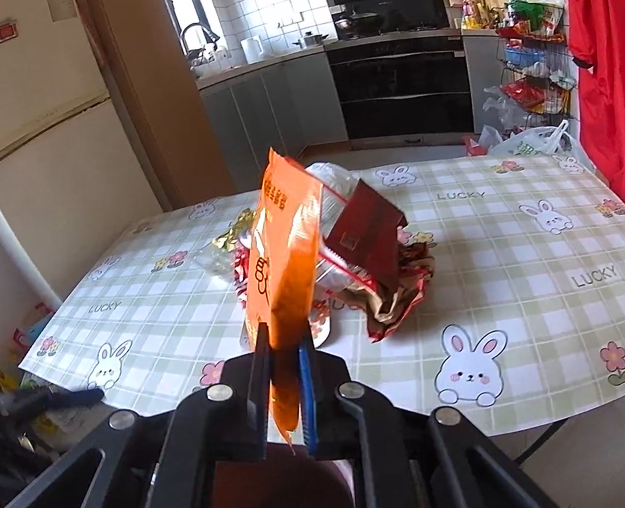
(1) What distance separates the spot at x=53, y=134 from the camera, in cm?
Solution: Approximately 56.6 centimeters
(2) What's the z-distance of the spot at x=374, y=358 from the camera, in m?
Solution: Approximately 0.308 meters
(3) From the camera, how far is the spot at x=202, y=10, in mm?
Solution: Approximately 1948 millimeters
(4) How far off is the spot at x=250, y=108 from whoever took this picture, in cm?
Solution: Approximately 152.1 centimeters
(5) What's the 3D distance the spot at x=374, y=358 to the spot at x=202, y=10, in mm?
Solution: Approximately 2905 millimeters
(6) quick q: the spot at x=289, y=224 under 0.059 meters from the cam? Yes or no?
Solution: No
